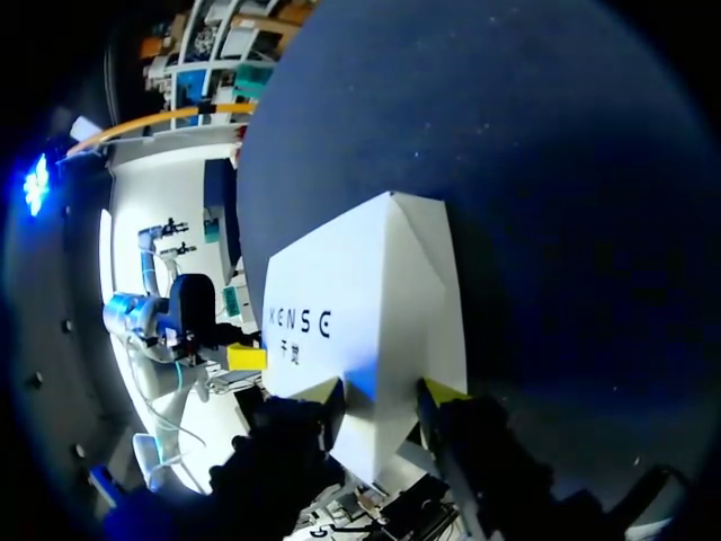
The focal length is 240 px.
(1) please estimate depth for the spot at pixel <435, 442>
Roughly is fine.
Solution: 7 centimetres
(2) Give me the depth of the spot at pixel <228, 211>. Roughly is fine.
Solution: 110 centimetres
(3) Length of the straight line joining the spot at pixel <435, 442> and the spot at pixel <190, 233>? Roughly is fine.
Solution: 337 centimetres
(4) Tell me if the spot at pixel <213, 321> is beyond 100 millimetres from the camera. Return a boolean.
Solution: true
